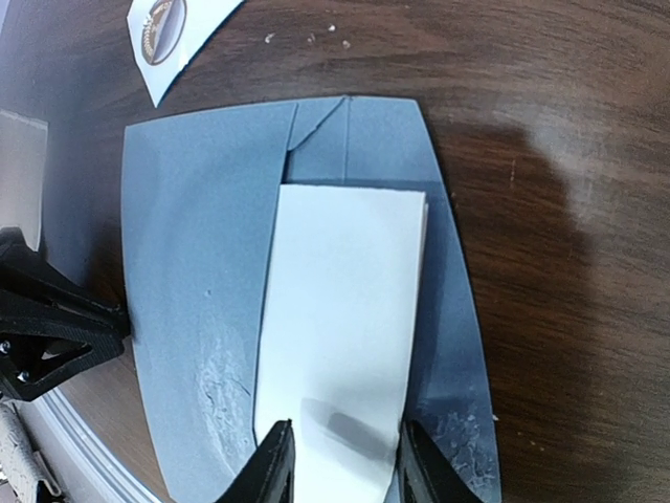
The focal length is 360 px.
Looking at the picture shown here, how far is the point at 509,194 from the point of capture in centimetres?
7.3

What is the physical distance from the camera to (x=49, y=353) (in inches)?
6.09

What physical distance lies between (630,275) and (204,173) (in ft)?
0.415

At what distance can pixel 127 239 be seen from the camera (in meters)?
0.141

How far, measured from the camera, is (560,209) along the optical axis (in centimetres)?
6.8

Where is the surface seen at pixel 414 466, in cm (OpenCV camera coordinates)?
(1.8, 5.3, 7.4)

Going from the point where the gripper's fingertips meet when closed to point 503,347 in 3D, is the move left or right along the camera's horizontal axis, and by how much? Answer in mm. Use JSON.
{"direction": "right", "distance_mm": 38}

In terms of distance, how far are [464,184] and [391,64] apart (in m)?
0.035

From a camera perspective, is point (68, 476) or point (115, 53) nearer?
point (115, 53)

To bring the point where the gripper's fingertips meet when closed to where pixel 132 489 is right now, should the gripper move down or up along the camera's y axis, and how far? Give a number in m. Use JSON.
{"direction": "down", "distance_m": 0.143}

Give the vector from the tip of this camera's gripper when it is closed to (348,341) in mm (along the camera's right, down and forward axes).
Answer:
(1, -30, 0)

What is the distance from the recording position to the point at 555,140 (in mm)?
67

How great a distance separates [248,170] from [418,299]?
6.2 centimetres

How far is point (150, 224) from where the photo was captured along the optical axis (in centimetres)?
13.0

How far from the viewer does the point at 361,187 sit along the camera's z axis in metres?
0.088

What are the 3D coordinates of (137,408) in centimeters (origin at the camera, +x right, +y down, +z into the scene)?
(-11.6, 9.1, 16.7)

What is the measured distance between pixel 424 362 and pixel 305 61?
0.290ft

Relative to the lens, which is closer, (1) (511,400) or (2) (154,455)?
(1) (511,400)

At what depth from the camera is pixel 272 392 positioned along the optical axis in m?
0.109

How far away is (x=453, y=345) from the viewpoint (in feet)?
0.275

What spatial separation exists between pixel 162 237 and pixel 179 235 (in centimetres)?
1.1

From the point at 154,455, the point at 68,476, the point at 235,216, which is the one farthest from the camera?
the point at 68,476

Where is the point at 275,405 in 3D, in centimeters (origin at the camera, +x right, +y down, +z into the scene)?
(-2.1, 5.2, 10.9)

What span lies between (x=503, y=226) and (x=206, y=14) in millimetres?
121

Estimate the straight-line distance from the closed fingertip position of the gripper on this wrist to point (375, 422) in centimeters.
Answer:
1.0

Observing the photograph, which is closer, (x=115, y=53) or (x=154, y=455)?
(x=115, y=53)

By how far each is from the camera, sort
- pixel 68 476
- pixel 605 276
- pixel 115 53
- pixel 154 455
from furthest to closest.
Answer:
pixel 68 476 → pixel 154 455 → pixel 115 53 → pixel 605 276
